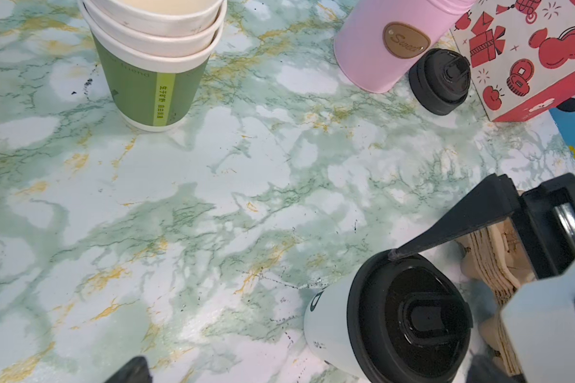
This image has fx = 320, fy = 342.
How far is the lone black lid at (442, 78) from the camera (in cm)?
47.5
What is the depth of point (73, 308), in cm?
23.1
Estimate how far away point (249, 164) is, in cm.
33.0
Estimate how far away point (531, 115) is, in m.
0.566
